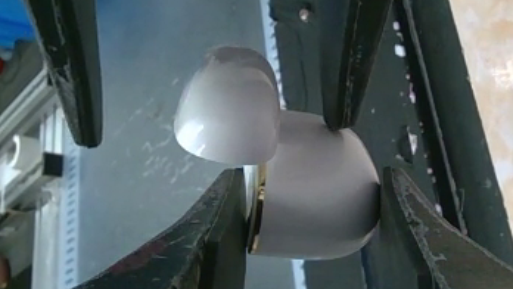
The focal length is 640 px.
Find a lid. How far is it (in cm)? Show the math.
Pixel: (227, 105)
Opposite edges: (180, 99), (280, 112)
Apparent size = sqrt((280 - 180)**2 + (112 - 99)**2) = 101 px
True size ~ 2.1 cm
Depth = focal length * true size / apparent size = 640 * 2.1 / 101 = 13.3 cm
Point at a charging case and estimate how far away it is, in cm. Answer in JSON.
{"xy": [320, 192], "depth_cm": 13.7}
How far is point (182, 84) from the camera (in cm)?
60.7
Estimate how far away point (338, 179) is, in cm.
14.0
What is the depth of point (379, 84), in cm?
42.3
